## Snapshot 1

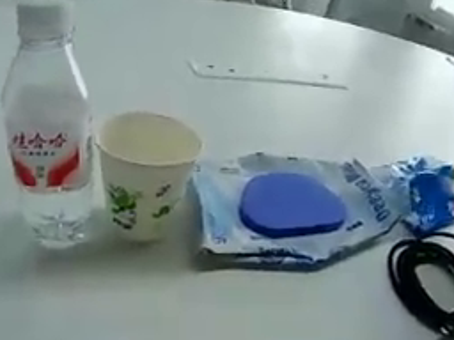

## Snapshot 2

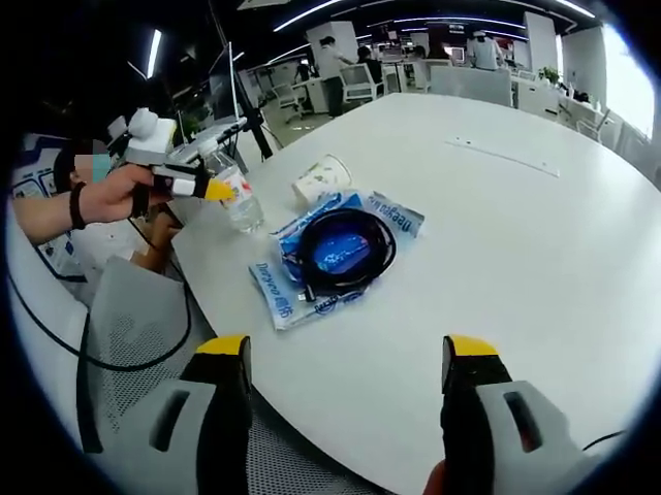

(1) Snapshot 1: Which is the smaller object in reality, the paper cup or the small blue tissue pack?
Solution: paper cup
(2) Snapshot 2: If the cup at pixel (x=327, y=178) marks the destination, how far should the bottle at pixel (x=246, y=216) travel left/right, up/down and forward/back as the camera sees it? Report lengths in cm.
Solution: right: 13.1, then up: 5.9, then forward: 0.0
